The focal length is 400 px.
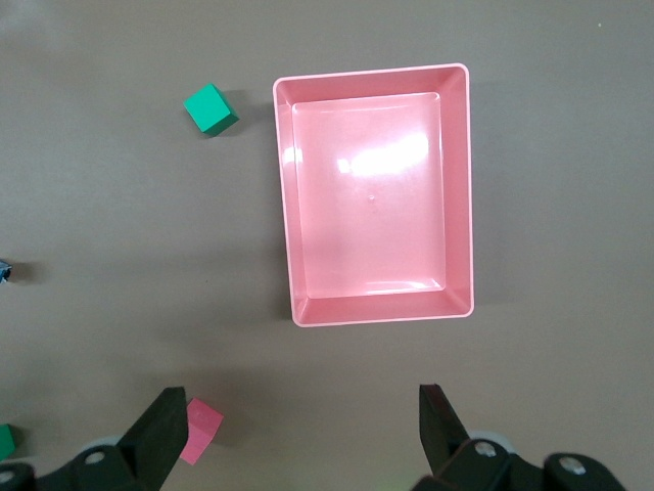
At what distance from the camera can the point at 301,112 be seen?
0.58 meters

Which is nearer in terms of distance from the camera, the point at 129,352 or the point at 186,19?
the point at 186,19

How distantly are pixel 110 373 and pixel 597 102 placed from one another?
2.858 ft

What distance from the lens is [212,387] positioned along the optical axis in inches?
25.88

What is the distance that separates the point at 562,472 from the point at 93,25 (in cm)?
73.2

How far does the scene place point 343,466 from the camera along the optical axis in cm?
67.3

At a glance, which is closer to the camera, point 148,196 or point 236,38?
point 236,38

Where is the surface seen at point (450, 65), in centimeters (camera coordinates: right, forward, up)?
(14.8, 48.3, 22.2)

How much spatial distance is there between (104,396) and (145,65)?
0.54 m

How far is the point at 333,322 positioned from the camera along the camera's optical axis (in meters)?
0.54

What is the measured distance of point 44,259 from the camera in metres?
0.63

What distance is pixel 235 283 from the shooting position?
628mm

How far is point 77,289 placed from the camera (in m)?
0.64

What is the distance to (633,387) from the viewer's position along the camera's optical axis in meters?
0.63

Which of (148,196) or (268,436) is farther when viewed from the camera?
(268,436)

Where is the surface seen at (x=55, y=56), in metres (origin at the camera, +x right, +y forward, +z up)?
(-0.407, 0.582, 0.283)

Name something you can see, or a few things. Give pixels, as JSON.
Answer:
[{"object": "pink tray", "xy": [282, 204]}]

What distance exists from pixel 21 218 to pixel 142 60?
315 millimetres
